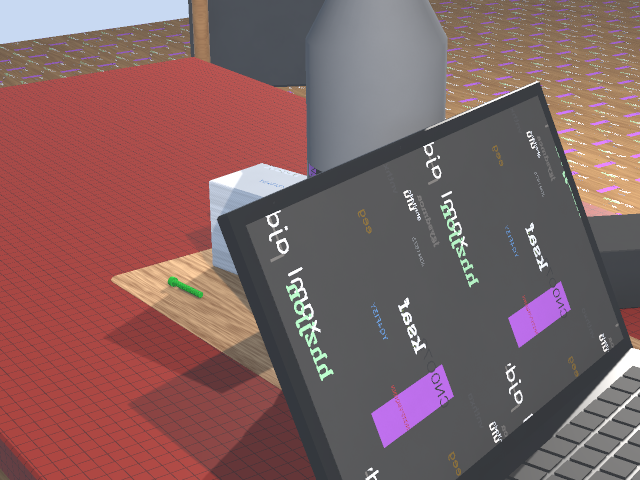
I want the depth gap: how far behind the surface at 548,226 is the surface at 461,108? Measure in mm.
about 3485mm
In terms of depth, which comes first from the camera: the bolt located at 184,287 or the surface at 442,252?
the surface at 442,252
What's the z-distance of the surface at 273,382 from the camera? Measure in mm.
about 835mm
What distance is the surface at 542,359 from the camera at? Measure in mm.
about 769mm
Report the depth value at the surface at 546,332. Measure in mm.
about 779mm
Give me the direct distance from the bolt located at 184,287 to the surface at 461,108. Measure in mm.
about 3409mm
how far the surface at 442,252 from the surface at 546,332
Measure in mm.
about 107mm
